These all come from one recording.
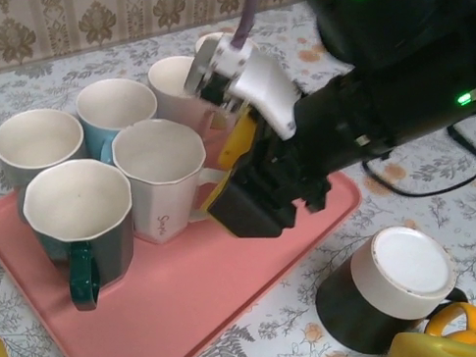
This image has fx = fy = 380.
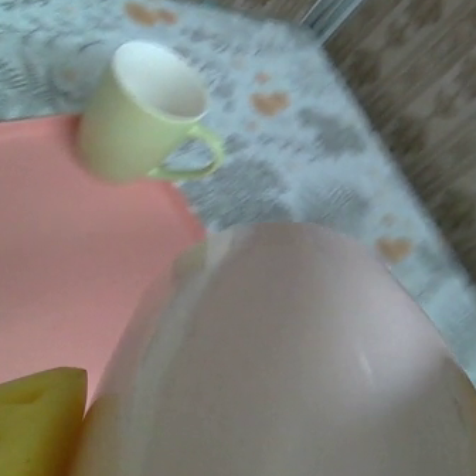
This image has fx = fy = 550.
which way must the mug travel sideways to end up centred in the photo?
Right.

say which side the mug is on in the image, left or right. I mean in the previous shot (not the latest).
Left.

